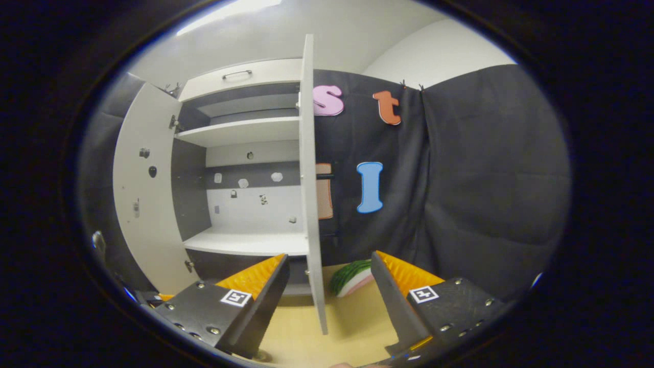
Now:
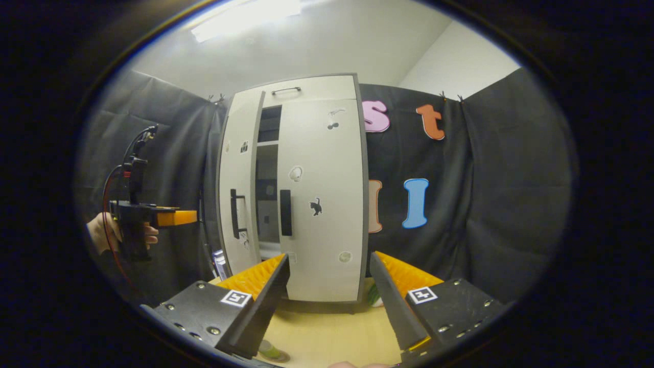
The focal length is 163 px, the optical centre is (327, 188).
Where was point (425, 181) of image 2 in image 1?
[379, 164]
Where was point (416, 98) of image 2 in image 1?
[374, 85]
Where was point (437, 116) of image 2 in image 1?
[394, 102]
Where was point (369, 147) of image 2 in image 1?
[318, 129]
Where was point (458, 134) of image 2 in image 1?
[415, 120]
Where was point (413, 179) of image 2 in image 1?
[367, 162]
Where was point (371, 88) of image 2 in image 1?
[328, 74]
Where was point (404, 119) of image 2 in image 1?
[359, 104]
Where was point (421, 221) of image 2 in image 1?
[376, 205]
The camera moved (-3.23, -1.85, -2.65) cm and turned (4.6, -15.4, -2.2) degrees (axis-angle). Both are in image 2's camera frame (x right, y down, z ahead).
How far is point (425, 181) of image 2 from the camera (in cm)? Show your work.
Match in image 1: (379, 164)
Lens distortion: too large to triangulate
Depth ≈ 81.4 cm
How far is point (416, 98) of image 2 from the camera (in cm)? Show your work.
Match in image 1: (374, 85)
Lens distortion: too large to triangulate
Depth ≈ 82.4 cm
